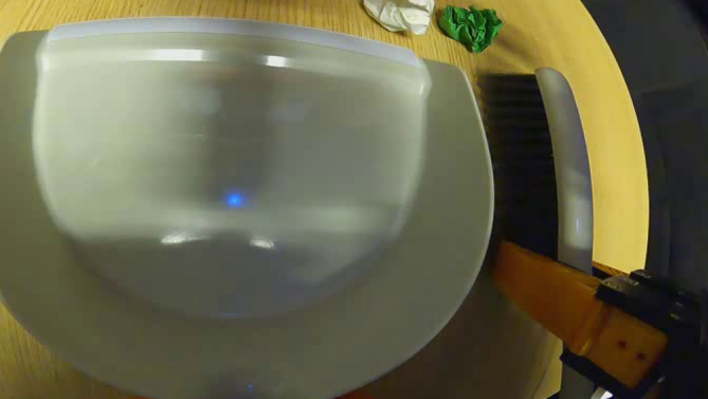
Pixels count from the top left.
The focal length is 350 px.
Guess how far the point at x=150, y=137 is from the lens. approx. 13.1 cm
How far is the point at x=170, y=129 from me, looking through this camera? approx. 13.5 cm
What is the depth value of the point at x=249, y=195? approx. 15.1 cm
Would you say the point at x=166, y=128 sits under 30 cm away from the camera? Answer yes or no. yes
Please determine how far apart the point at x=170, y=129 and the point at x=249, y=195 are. approx. 5.1 cm
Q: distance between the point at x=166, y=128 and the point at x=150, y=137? approx. 0.9 cm
